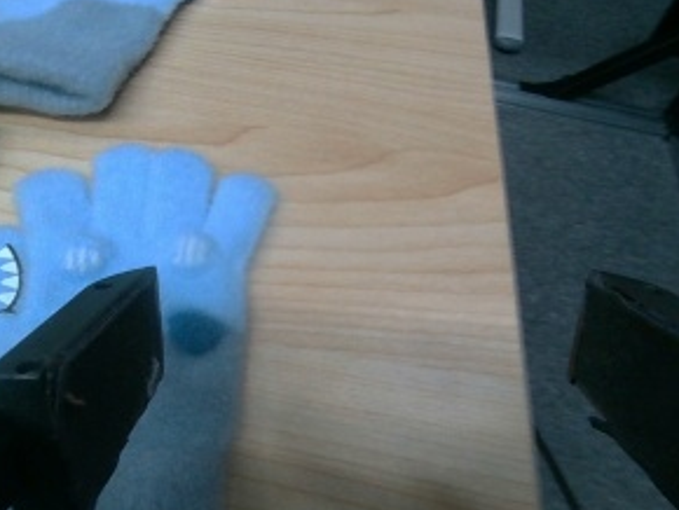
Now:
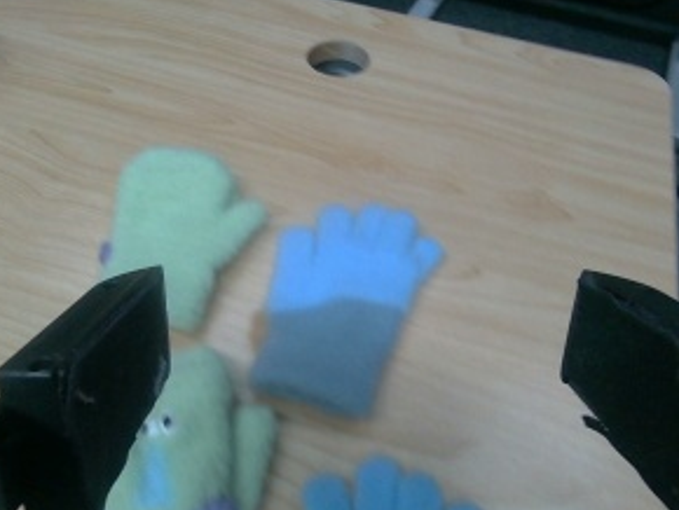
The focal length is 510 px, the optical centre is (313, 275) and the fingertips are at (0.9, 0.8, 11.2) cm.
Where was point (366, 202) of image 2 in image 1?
out of view
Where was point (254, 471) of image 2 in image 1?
out of view
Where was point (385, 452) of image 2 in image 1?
[133, 142]
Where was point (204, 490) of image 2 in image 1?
out of view
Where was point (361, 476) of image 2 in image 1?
[101, 163]
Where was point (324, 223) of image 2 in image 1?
out of view
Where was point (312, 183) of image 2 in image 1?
out of view
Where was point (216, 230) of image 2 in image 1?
out of view
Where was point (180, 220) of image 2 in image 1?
out of view
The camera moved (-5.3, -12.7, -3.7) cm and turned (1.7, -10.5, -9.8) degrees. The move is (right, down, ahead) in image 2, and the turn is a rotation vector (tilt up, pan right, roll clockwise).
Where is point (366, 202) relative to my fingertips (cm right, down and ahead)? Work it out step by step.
Match in image 1: out of view, so can't triangulate
Estimated depth ≈ 31.3 cm
Right of the camera = (x - centre x) × depth / focal length = (366 - 313) × 31.3 / 510 = 3.3 cm
Down from the camera = (y - centre y) × depth / focal length = (202 - 275) × 31.3 / 510 = -4.5 cm
From the fingertips = (right, down, depth) - fingertips = (3.3, -4.5, 31.3) - (0.9, 0.8, 11.2) = (2.4, -5.3, 20.1) cm
Would the fingertips close on that exact spot? no
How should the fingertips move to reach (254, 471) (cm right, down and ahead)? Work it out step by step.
Match in image 1: out of view, so can't triangulate
Estimated depth ≈ 21.1 cm
Right of the camera = (x - centre x) × depth / focal length = (254 - 313) × 21.1 / 510 = -2.4 cm
Down from the camera = (y - centre y) × depth / focal length = (471 - 275) × 21.1 / 510 = 8.1 cm
From the fingertips = (right, down, depth) - fingertips = (-2.4, 8.1, 21.1) - (0.9, 0.8, 11.2) = (-3.3, 7.3, 9.9) cm
Would the fingertips close on that exact spot? no
